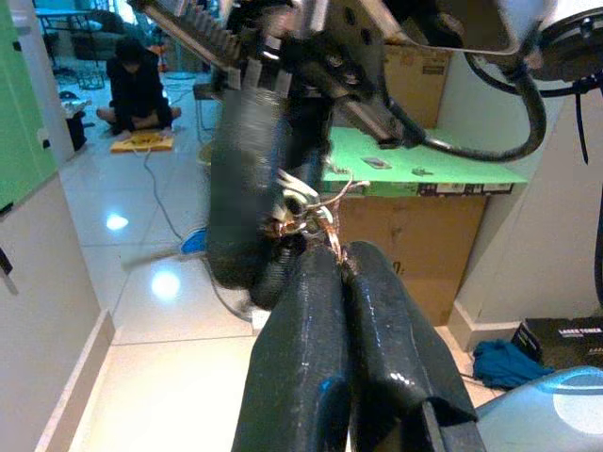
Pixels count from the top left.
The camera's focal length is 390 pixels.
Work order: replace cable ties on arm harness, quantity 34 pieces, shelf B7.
<question>The point at (83,337) from the spot at pixel (306,212), distance?</question>
<answer>Estimated: 102.9 cm.</answer>
<question>What's the distance to the spot at pixel (306,212) from the camera position?</question>
<answer>11.3 cm.</answer>
<question>Tell me how far into the scene the point at (29,127) sits, measured from the camera.</question>
<answer>The point at (29,127) sits about 74.5 cm away.</answer>
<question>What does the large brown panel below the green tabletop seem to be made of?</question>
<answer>Cardboard</answer>
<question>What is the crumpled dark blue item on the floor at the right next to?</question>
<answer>It is next to a black box with printing on it.</answer>
<question>Depth-wise, how much farther is the point at (450,328) than the point at (175,36)?</question>
<answer>Around 110.3 cm deeper.</answer>
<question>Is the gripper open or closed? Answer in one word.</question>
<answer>Closed</answer>
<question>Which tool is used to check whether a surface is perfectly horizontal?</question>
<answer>A spirit level</answer>
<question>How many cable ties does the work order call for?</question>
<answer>34 pieces</answer>
